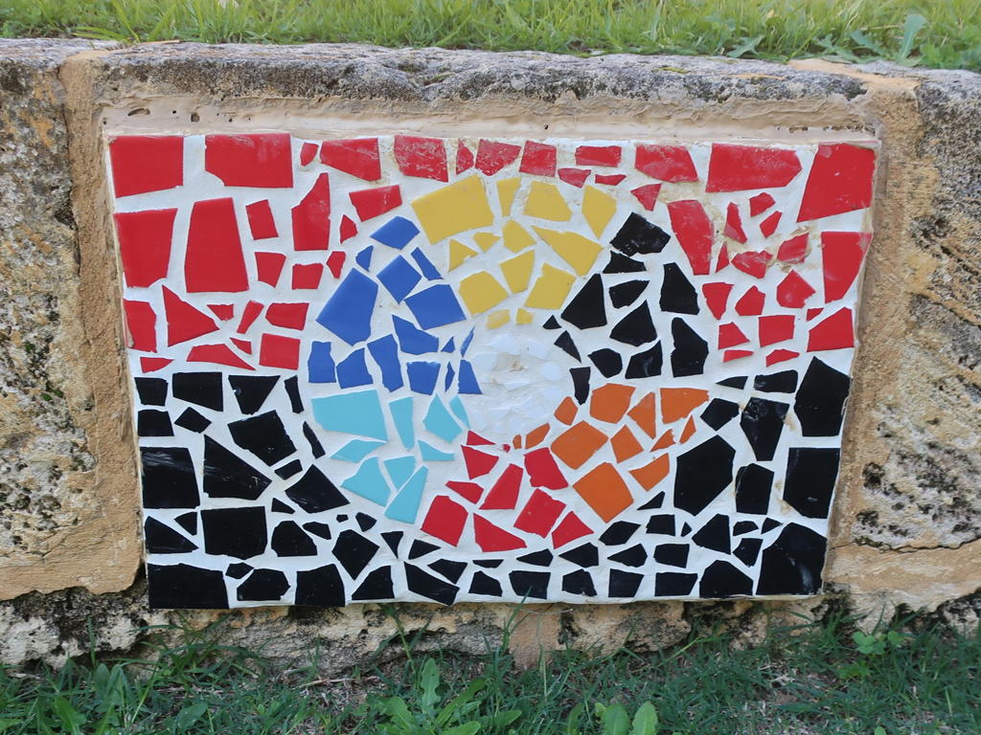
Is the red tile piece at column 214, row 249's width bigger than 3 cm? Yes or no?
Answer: yes
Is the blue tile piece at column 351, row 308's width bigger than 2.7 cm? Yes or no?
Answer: yes
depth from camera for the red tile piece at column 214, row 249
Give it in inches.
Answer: 37.3 in
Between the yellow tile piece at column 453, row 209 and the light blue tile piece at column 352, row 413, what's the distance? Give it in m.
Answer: 0.184 m
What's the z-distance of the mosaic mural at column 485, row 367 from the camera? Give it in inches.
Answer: 39.1 in
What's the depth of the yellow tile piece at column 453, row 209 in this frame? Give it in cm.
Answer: 95.6 cm
